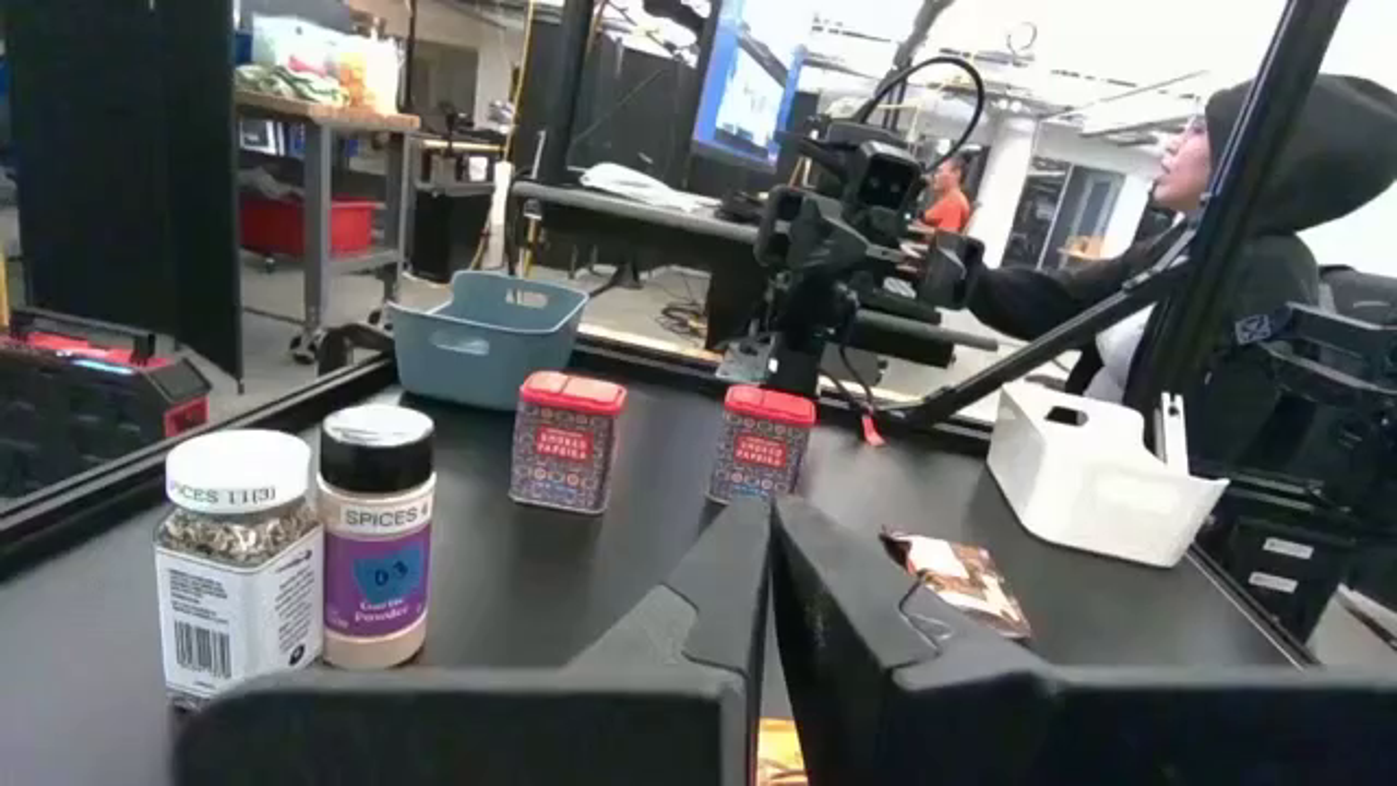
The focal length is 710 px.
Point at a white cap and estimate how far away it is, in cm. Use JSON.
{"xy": [234, 470], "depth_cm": 24.7}
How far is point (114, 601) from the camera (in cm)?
31.8
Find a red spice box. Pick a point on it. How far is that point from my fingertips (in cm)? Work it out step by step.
Where the fingertips would meet: at (770, 523), depth: about 11.0 cm
Red spice box: at (570, 405), depth: about 45.0 cm
Ahead = object depth - fingertip depth = 45.0 - 11.0 = 34.0 cm
Right of the fingertips: about -9.5 cm
Down from the fingertips: about -1.6 cm
Distance = sqrt(ahead^2 + right^2 + down^2) = sqrt(34.0^2 + (-9.5)^2 + (-1.6)^2) = 35.3 cm
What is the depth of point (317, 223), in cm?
276.0
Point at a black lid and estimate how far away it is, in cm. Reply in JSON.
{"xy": [376, 435], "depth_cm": 27.9}
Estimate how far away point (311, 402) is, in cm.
53.4
